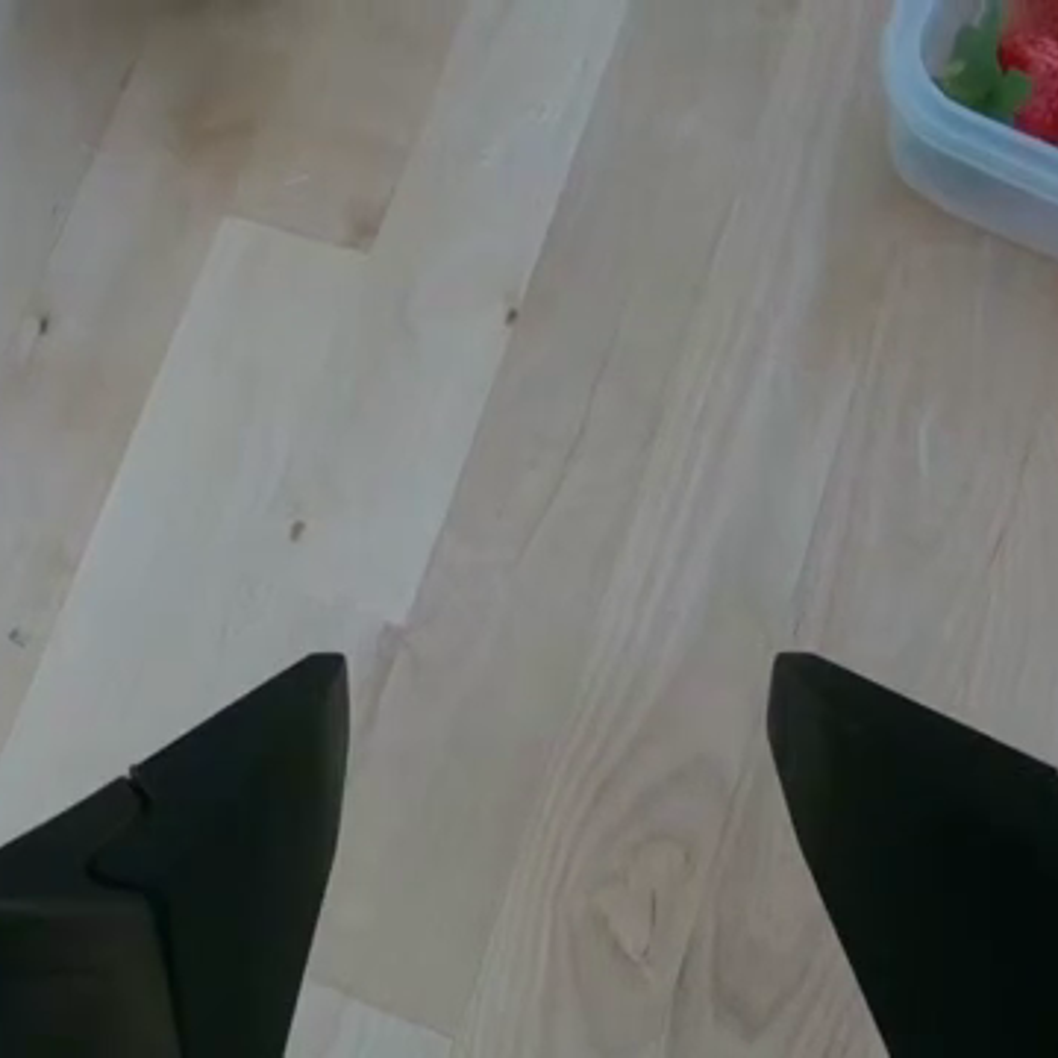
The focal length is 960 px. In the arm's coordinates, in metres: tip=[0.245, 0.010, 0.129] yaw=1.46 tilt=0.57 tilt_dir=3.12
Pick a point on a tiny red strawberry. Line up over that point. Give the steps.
Tiny red strawberry: pixel (1033, 57)
Spot straight below the gripper: (555, 727)
Gap right in the image ≈ 0.125 m
Gap up in the image ≈ 0.164 m
Image right, in the arm's axes = (cos(yaw), sin(yaw)) = (cos(1.46), sin(1.46)) = (0.111, 0.994)
Image up, in the arm's axes = (-sin(yaw), cos(yaw)) = (-0.994, 0.111)
Move = gap right * image right + gap up * image up = 0.125 * (0.111, 0.994) + 0.164 * (-0.994, 0.111) = (-0.149, 0.142) m
New position = tip + move = (0.245, 0.010) + (-0.149, 0.142) = (0.096, 0.152) m
Distance to move = sqrt((-0.149)^2 + 0.142^2) = 0.206 m
Lined up already (within 0.02 m)? 0.206 >= 0.02, so no
